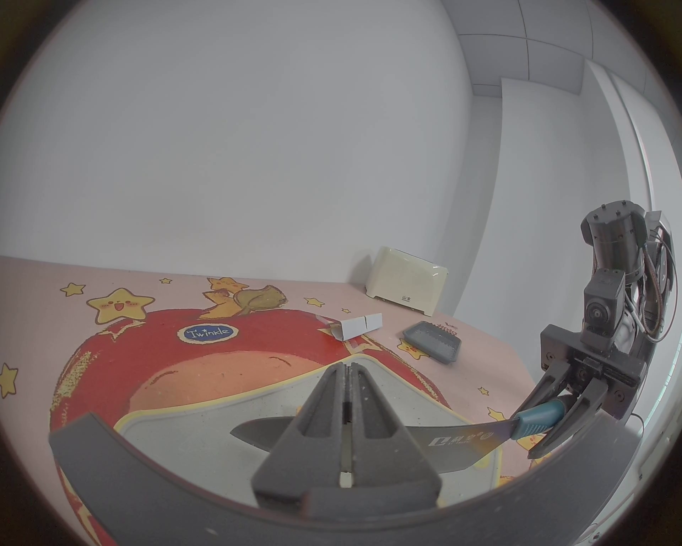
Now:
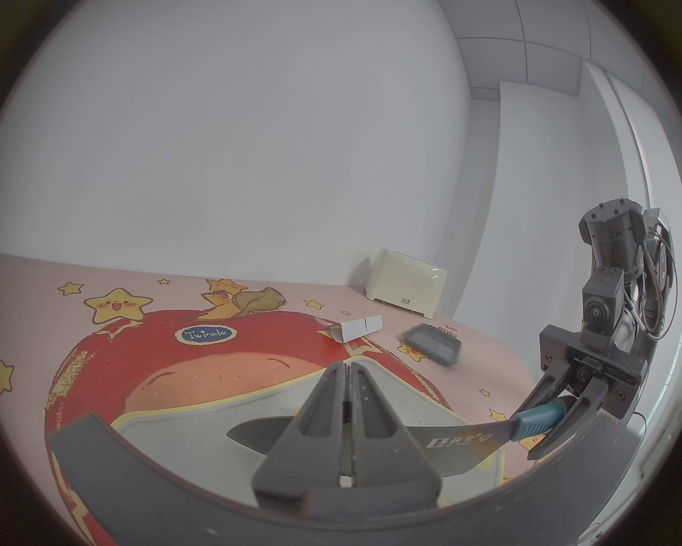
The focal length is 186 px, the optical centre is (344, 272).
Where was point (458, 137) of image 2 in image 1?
[459, 134]
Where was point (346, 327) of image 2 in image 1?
[346, 325]
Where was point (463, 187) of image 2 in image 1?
[464, 185]
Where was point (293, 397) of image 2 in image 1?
[293, 394]
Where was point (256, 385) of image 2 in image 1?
[258, 383]
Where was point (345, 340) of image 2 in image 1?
[345, 338]
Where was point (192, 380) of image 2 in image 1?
[195, 379]
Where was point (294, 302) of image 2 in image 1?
[294, 300]
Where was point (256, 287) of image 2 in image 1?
[257, 285]
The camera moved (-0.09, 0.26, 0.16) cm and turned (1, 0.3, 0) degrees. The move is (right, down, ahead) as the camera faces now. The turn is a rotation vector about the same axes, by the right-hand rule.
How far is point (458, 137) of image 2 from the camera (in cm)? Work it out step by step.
Same point in image 1: (459, 134)
Lens distortion: too large to triangulate
Depth ≈ 111.4 cm
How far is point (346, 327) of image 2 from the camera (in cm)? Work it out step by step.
Same point in image 1: (346, 325)
Lens distortion: small
Without the rotation = (346, 325) rotated by (-1, -0.3, 0) degrees = (345, 329)
Shift in y = 329 - 327 = 2 px, too small to triangulate
Depth ≈ 25.5 cm
